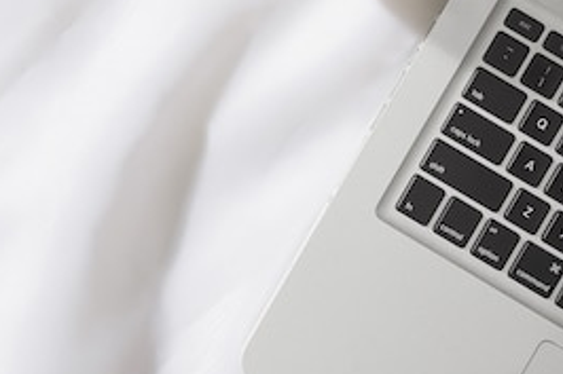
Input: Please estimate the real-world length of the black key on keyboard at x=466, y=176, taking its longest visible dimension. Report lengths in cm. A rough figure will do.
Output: About 4 cm.
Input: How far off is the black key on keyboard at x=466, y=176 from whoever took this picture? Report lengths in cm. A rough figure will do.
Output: About 82 cm.
